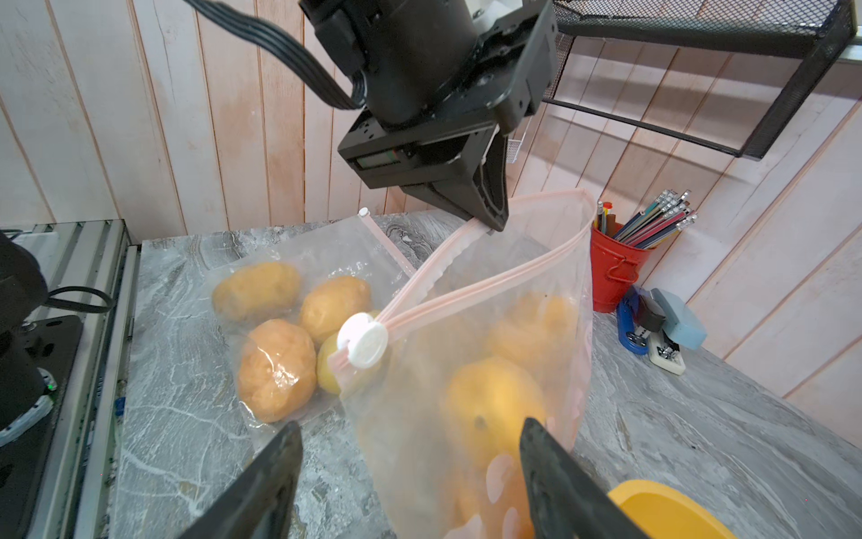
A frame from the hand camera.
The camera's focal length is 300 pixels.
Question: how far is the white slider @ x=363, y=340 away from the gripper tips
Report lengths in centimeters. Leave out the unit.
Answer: 3.3

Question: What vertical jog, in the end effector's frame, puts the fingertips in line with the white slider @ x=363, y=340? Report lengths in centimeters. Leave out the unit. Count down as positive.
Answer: -2.1

